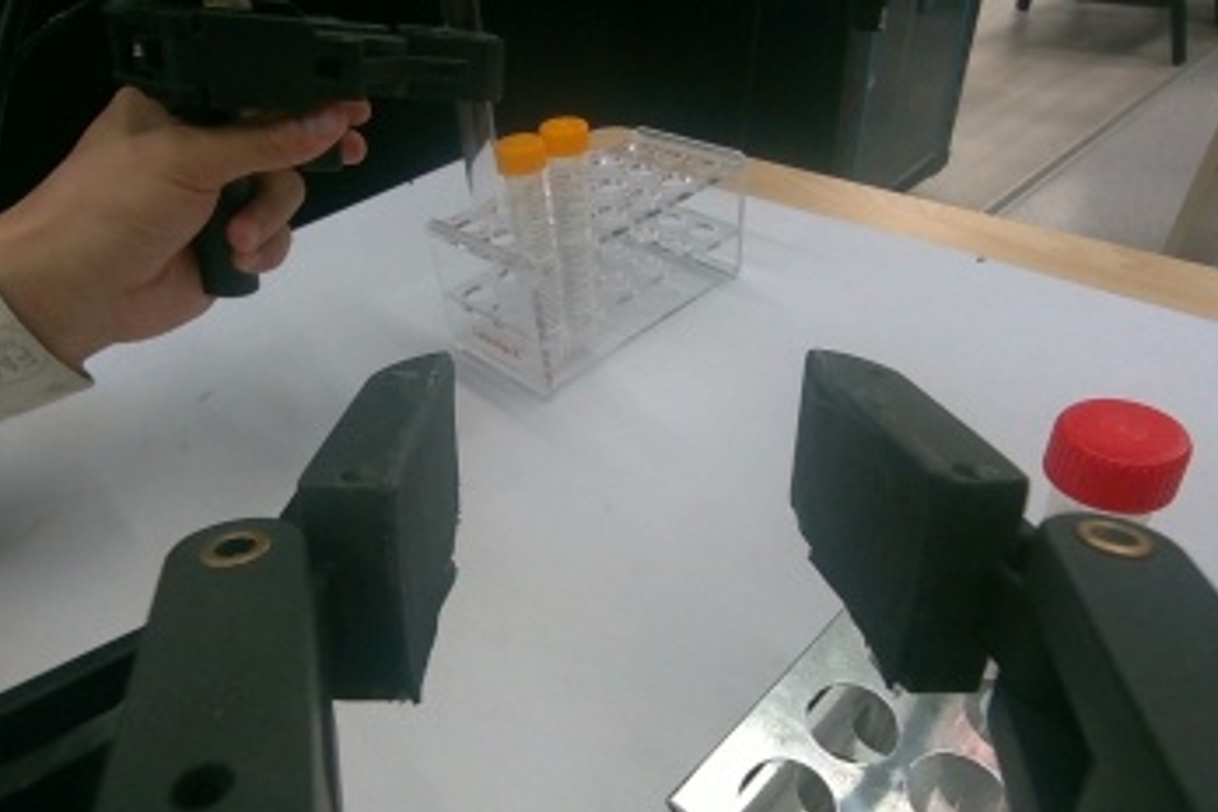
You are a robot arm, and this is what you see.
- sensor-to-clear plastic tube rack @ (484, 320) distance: 15.2 inches
